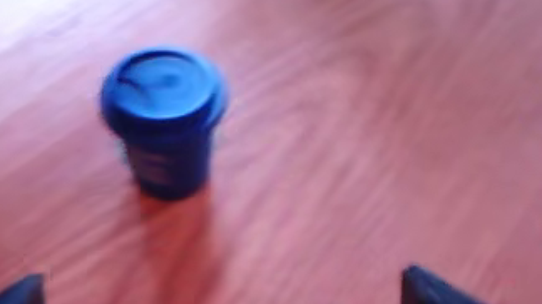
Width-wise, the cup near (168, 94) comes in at 3.2 centimetres.
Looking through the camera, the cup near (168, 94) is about 21.0 centimetres away.
